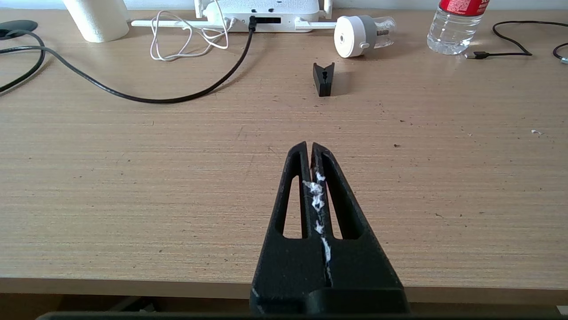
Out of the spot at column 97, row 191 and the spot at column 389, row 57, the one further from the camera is the spot at column 389, row 57.
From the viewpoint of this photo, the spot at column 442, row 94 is 40.1 cm away.
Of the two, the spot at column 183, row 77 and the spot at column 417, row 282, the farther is the spot at column 183, row 77.
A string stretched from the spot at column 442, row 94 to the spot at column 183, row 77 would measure 38.0 cm.
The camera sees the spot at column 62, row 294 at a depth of 27.0 cm.
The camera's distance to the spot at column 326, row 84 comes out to 39.8 cm.
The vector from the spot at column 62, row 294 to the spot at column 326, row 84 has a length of 37.5 cm.
